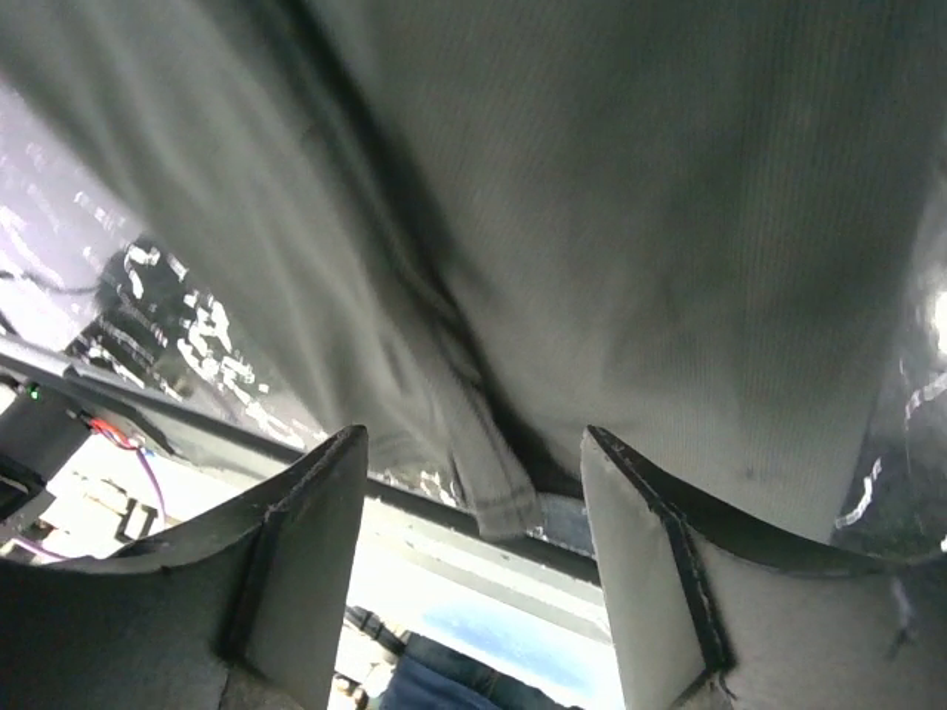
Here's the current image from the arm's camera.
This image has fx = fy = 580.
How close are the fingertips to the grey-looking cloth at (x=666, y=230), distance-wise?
roughly 6.9 cm
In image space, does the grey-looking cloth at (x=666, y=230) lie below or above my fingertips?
above
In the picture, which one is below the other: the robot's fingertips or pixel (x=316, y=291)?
the robot's fingertips
